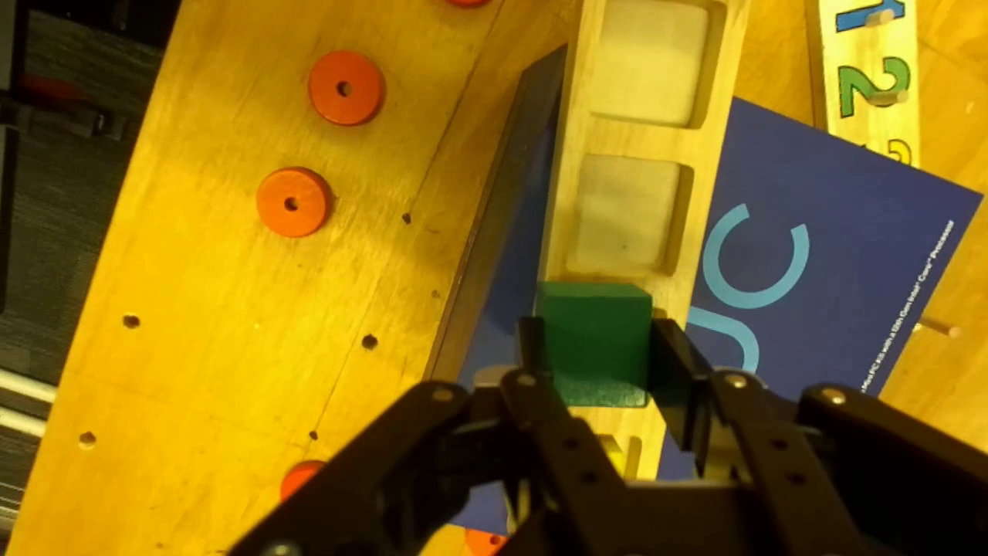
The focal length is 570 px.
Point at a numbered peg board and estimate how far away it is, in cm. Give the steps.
Location: (872, 70)
Edge pixels: (823, 84), (917, 82)
Span in pixels = √((917 - 823)² + (84 - 82)²) = 94 px
Real span ≈ 5.5 cm
Distance = focal length × real span / span in pixels = 570 × 5.5 / 94 = 33.4 cm
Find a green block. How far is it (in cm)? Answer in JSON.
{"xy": [596, 344], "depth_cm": 16.4}
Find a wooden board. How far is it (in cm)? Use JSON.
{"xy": [644, 138], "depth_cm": 18.5}
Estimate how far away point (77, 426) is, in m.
0.332
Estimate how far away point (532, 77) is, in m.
0.259
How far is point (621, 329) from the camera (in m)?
0.163
